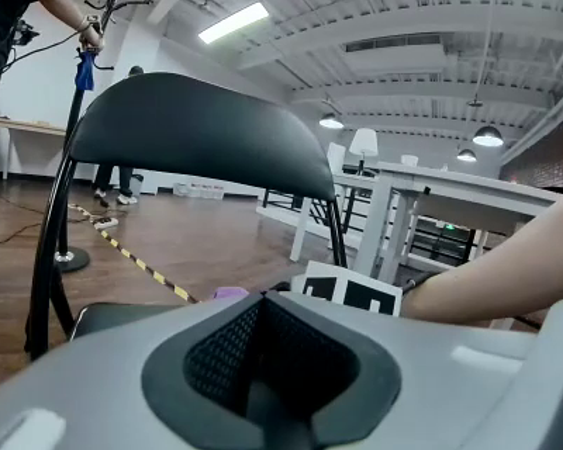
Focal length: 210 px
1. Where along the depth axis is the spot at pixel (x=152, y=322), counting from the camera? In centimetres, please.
7.6 centimetres
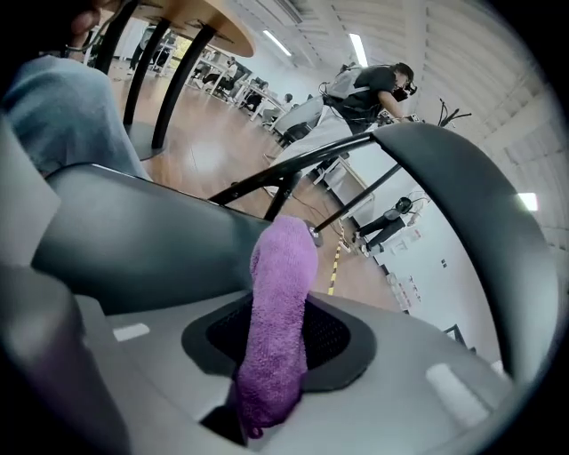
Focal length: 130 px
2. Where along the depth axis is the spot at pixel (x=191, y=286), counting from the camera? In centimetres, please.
9.8 centimetres
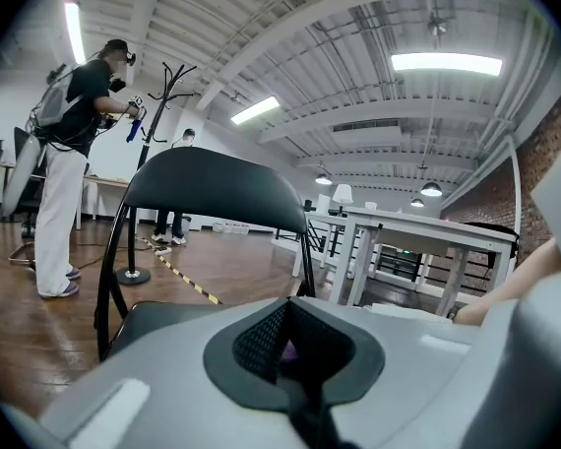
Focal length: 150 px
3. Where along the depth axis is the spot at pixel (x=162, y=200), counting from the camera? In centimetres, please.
26.6 centimetres
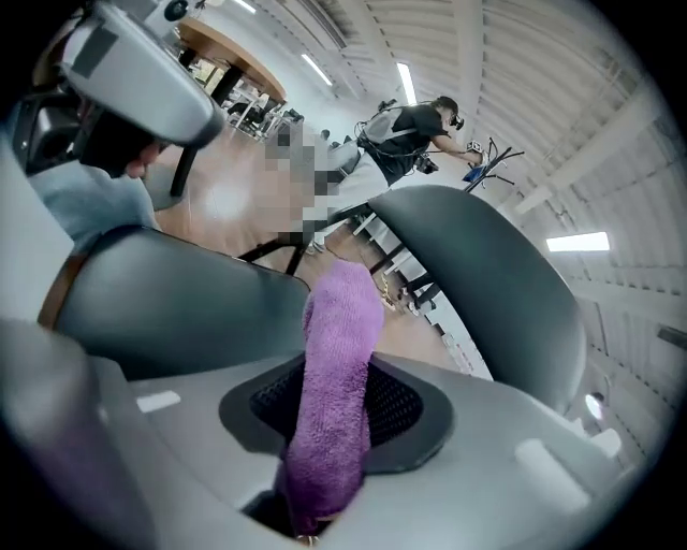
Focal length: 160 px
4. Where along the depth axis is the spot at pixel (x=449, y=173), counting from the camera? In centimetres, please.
253.6 centimetres
